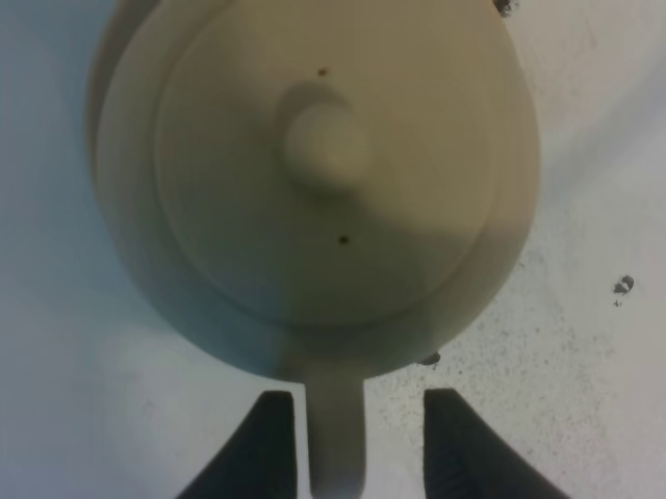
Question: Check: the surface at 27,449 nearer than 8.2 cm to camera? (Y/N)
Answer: N

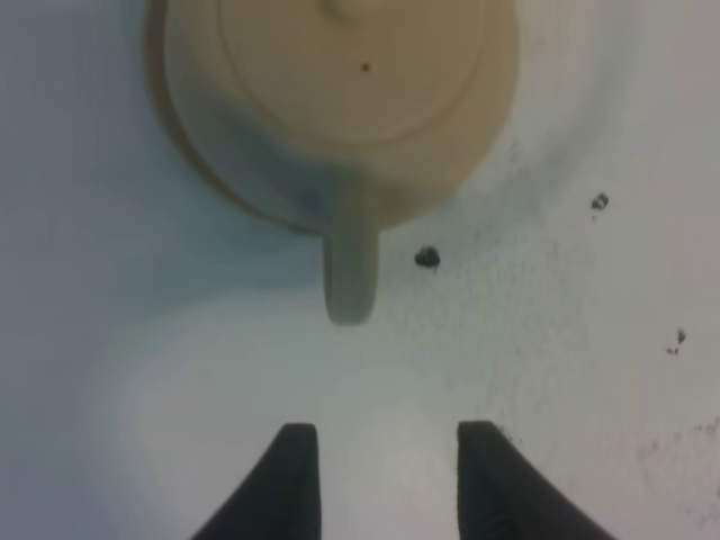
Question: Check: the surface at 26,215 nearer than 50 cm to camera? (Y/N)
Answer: Y

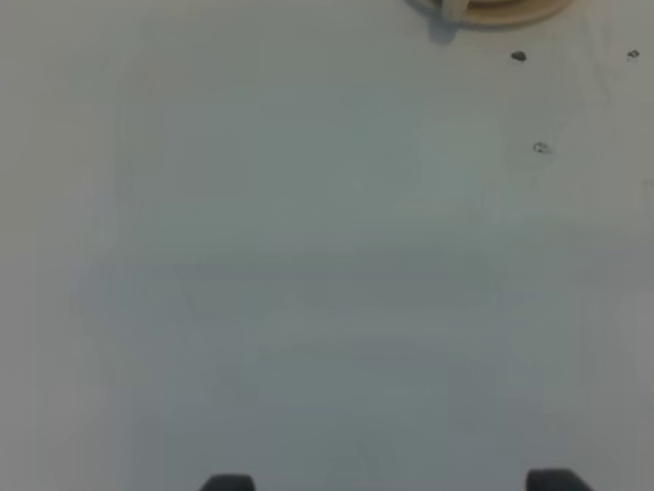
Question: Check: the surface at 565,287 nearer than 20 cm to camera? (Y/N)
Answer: N

